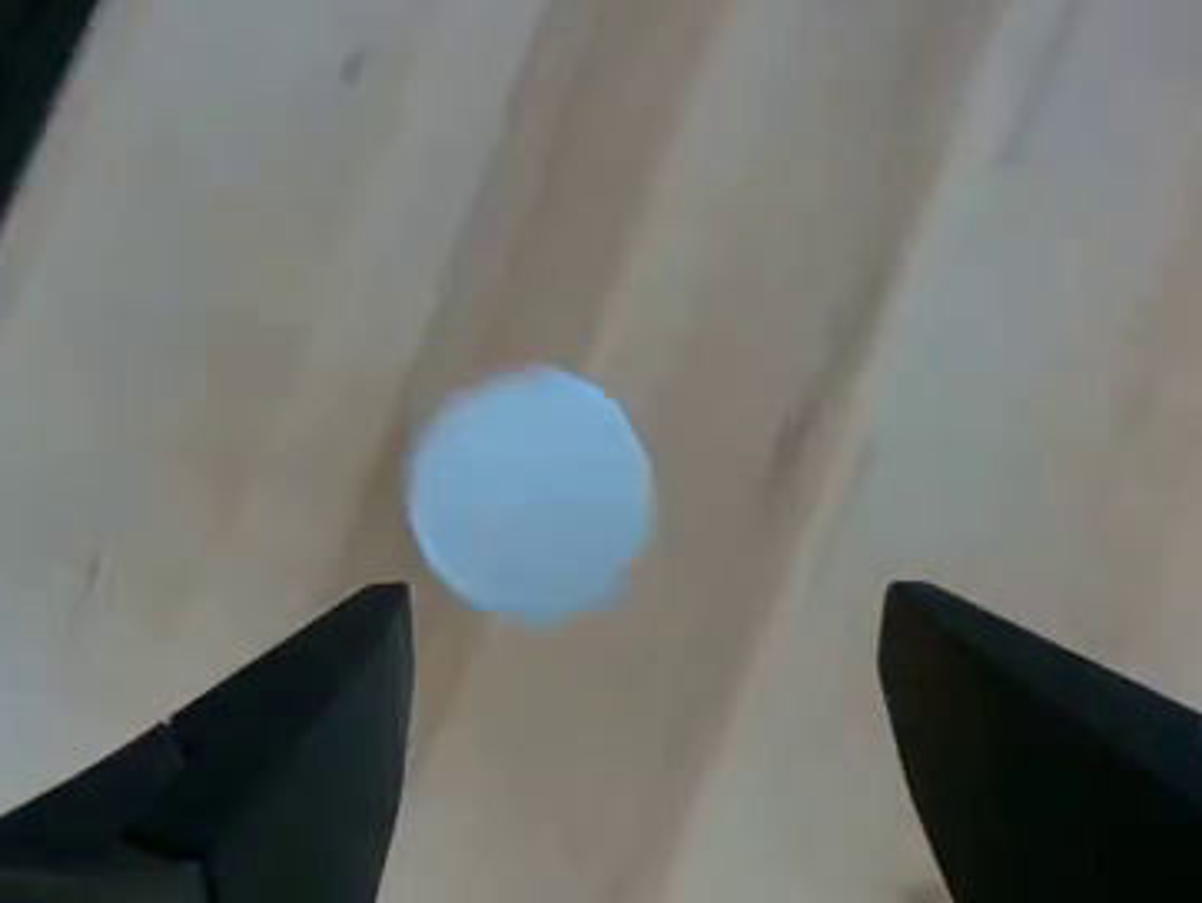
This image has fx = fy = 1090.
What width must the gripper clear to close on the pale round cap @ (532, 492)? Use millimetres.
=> 26 millimetres
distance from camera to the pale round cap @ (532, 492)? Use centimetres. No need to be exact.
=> 12 centimetres
